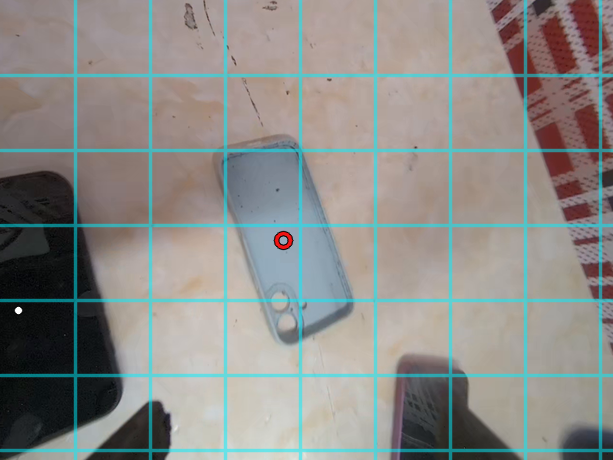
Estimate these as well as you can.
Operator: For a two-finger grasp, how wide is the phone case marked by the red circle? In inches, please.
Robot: 2.9 inches
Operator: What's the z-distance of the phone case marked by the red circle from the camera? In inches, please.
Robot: 10.4 inches
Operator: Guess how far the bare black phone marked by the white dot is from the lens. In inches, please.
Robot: 7.5 inches
